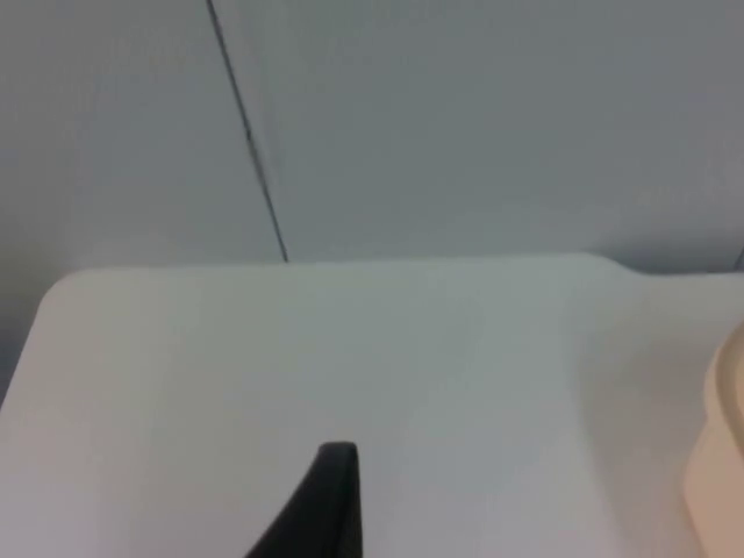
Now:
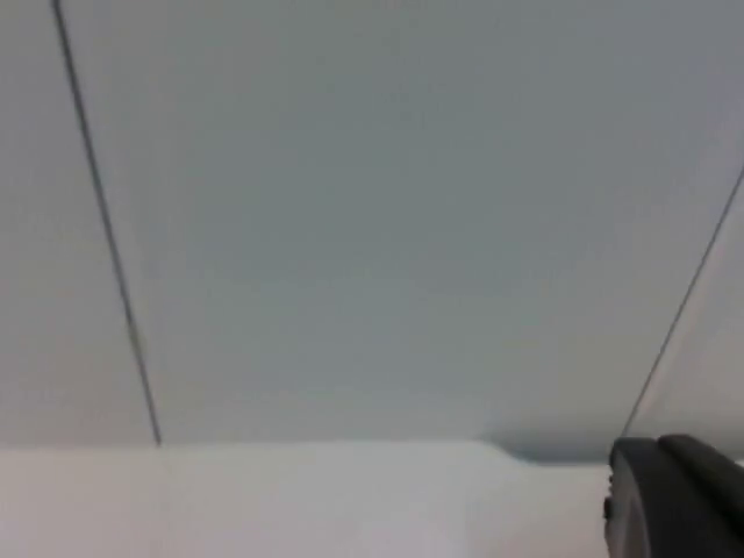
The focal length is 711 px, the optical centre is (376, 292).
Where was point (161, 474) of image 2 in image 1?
[288, 286]
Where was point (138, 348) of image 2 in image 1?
[259, 168]
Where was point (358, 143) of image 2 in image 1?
out of view
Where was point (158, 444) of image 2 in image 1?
[285, 261]
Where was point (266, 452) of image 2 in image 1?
[381, 267]
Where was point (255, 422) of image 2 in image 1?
[369, 239]
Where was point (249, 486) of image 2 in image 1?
[367, 296]
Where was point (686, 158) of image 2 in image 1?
out of view
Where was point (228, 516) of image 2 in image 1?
[349, 321]
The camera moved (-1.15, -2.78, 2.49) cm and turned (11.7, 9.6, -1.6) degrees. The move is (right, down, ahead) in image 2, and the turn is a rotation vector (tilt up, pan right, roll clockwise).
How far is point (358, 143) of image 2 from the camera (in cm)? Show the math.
Same point in image 1: out of view, so can't triangulate
Depth by eye ~ 41.7 cm
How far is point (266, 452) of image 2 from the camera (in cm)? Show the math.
Same point in image 1: (381, 267)
Lens distortion: small
Corrected for the turn = (381, 267) rotated by (-11.7, -9.6, 1.6) degrees = (258, 413)
Parallax in y = 413 - 452 = -39 px
Pixels from centre = 413 - 292 = 121 px
Depth = (focal length * move down - pixels from centre * move ahead) / parallax = (711 * (-2.78) - 121 * 2.49) / (-39) = (-1976.58 - 301.29) / (-39) = -2277.87 / (-39) = 58.4 cm
